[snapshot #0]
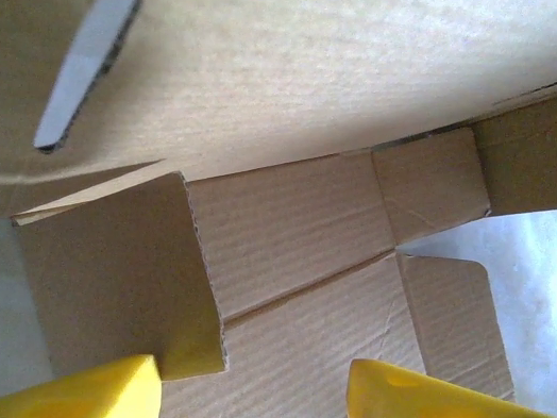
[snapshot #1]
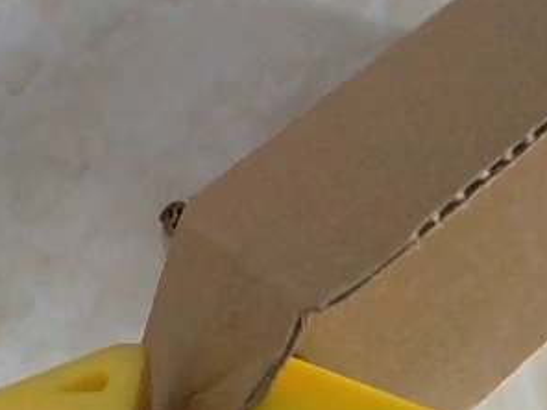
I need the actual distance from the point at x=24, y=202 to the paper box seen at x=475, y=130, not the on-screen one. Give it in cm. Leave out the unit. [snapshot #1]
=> 22
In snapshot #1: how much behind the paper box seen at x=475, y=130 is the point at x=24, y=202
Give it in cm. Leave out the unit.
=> 18
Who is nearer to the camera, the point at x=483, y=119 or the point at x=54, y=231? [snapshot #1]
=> point at x=483, y=119
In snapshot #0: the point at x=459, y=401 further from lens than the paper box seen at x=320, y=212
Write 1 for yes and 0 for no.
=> 0
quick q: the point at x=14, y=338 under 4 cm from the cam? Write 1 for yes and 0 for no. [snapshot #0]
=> 0
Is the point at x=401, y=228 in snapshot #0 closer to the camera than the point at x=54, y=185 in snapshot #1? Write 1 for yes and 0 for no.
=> 1
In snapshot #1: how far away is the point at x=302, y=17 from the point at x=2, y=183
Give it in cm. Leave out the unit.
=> 14
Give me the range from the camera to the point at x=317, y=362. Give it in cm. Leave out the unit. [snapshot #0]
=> 15
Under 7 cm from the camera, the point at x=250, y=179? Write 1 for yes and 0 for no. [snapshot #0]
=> 0
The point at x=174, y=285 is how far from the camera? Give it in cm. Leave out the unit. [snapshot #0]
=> 9
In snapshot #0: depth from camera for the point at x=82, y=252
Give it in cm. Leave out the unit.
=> 10
